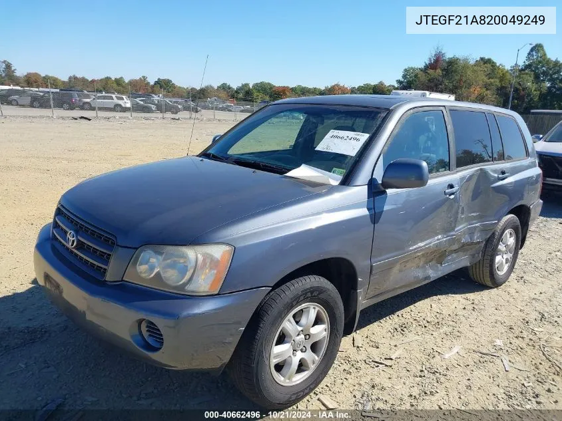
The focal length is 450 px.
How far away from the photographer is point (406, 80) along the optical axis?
4982cm

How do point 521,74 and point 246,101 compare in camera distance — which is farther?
point 521,74

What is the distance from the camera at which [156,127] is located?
76.9ft

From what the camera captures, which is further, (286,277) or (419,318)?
(419,318)

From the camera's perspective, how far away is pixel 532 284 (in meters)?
4.96

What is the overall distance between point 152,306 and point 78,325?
655mm

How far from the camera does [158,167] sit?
353 centimetres

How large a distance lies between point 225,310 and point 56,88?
3683cm

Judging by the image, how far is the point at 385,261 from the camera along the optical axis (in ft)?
10.2

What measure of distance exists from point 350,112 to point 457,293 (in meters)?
2.35

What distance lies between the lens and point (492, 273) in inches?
181

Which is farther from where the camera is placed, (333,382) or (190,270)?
(333,382)

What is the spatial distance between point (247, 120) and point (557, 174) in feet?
24.3

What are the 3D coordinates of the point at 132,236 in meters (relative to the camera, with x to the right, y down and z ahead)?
(-0.79, 0.14, 2.38)

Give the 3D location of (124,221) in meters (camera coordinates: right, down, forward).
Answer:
(-0.87, 0.06, 2.49)

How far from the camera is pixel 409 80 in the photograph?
48.9 metres

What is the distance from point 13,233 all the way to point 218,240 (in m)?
4.08

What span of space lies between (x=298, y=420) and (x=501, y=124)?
3701 millimetres

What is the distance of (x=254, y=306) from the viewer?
7.76 feet

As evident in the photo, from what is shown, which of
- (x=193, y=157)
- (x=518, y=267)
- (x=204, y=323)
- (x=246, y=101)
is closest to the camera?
(x=204, y=323)

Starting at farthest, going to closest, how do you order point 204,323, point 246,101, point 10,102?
1. point 246,101
2. point 10,102
3. point 204,323

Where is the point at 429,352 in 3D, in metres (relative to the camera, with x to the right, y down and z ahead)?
(1.15, 1.10, 3.46)

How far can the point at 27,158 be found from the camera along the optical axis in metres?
10.1
